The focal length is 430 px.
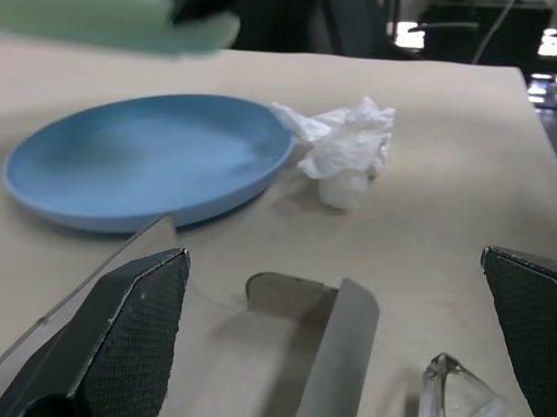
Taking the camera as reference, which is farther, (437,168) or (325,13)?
(325,13)

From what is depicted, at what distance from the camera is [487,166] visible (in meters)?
0.325

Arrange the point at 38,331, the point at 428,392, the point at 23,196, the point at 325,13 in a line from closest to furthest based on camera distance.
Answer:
the point at 38,331 → the point at 428,392 → the point at 23,196 → the point at 325,13

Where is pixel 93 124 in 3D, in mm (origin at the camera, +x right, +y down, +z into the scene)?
(-158, -72, 375)

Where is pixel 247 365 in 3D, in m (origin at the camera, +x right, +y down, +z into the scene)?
(-0.013, 0.067, 0.181)

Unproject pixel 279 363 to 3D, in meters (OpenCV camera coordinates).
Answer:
(0.001, 0.067, 0.181)

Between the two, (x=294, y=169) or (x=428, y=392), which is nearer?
(x=428, y=392)

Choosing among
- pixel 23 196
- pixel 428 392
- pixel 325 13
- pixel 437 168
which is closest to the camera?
pixel 428 392

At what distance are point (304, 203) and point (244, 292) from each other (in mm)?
93

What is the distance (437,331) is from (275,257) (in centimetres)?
9.7

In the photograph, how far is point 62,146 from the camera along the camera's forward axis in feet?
1.120

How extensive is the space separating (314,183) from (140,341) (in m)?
0.245

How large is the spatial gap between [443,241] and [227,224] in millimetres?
132

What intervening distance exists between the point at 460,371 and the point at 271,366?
3.04 inches

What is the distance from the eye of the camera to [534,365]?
0.077 meters

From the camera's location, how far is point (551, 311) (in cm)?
7.2

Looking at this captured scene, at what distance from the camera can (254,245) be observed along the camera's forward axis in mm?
255

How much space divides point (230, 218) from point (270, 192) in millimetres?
40

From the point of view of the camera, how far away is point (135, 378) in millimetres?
71

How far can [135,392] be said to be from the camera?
0.071 m

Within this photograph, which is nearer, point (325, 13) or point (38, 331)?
point (38, 331)

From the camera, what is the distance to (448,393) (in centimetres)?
16.2

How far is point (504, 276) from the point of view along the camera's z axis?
91 mm
